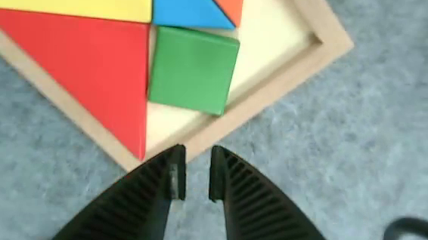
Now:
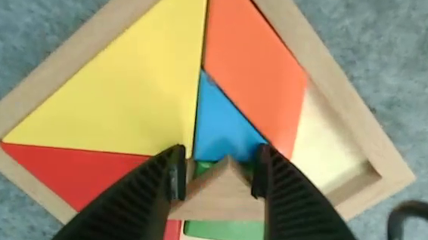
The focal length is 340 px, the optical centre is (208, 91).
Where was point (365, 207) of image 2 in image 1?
[309, 75]
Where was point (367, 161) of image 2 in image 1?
[312, 33]
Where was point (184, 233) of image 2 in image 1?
[149, 99]
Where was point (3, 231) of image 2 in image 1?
out of view
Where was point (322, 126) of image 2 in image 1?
out of view
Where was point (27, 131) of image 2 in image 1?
out of view
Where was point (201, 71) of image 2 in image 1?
out of view
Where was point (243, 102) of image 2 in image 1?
out of view
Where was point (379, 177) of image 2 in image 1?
[321, 45]
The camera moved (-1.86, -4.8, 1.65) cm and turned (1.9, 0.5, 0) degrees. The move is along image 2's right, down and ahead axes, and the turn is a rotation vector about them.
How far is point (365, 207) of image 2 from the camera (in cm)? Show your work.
Same point in image 1: (309, 75)
Lens distortion: small
Corrected for the turn = (309, 75) rotated by (-1.9, -0.5, 0) degrees = (306, 86)
Disparity in y = 86 - 207 = -121 px
Pixels from centre = 86 - 91 = -5 px
Depth = (focal length * move down - pixels from centre * move ahead) / disparity = (340 * (-4.8) - (-5) * 1.65) / (-121) = (-1632 - (-8.25)) / (-121) = -1623.75 / (-121) = 13.4 cm
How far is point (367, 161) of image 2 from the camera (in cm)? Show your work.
Same point in image 1: (312, 33)
Lens distortion: small
Corrected for the turn = (312, 33) rotated by (-1.9, -0.5, 0) degrees = (308, 45)
Disparity in y = 45 - 161 = -116 px
Pixels from centre = 45 - 91 = -46 px
Depth = (focal length * move down - pixels from centre * move ahead) / disparity = (340 * (-4.8) - (-46) * 1.65) / (-116) = (-1632 - (-75.9)) / (-116) = -1556.1 / (-116) = 13.4 cm
